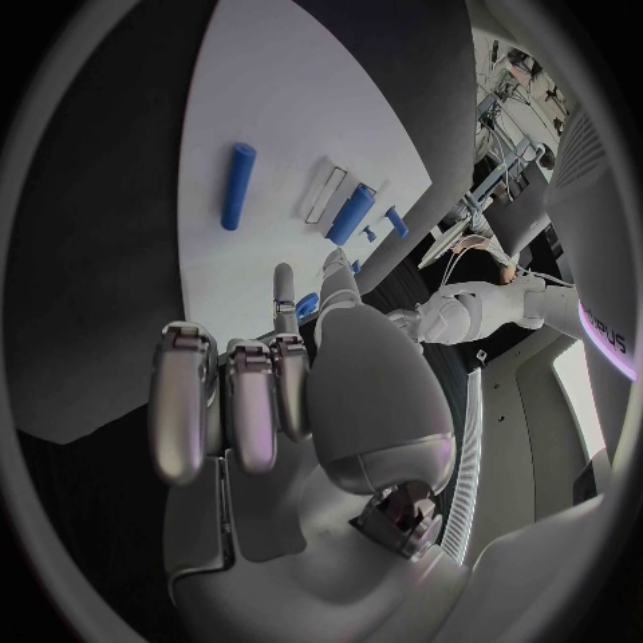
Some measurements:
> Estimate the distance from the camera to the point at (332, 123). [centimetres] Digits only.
10.5
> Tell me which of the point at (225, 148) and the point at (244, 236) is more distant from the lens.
point at (244, 236)
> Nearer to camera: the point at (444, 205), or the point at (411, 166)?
point at (411, 166)
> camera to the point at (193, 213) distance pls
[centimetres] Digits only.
9.9
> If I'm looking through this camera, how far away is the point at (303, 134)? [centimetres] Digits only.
10.2
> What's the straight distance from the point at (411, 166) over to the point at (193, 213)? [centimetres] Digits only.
26.6
